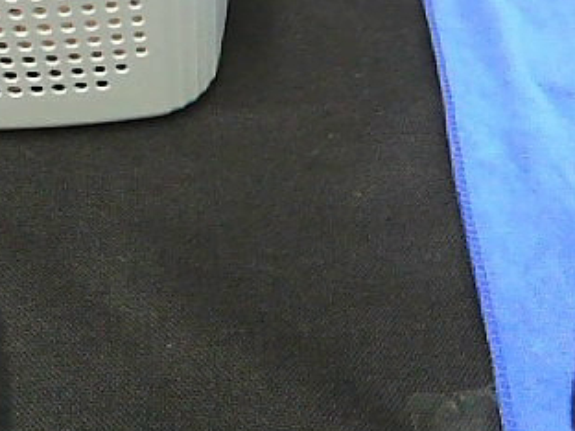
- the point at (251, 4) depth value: 527 millimeters
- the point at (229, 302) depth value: 410 millimeters
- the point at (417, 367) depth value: 395 millimeters
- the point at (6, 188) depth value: 445 millimeters
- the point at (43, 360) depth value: 393 millimeters
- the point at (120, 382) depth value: 388 millimeters
